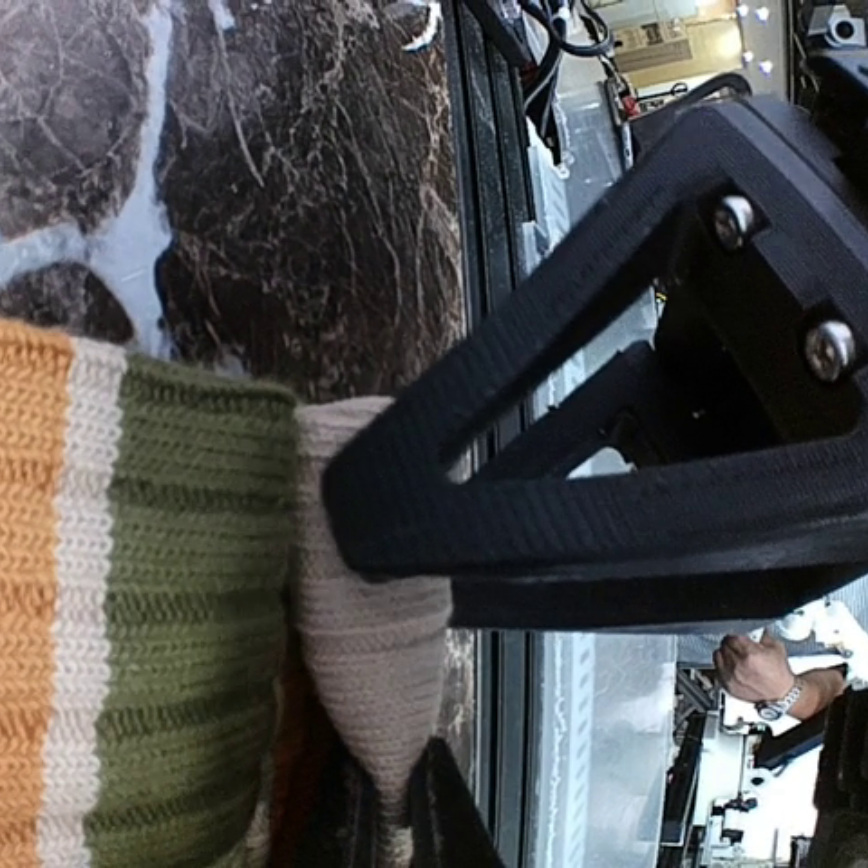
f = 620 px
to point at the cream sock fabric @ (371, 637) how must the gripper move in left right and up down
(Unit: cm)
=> left 0.3 centimeters / up 2.8 centimeters
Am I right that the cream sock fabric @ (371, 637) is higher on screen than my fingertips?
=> yes
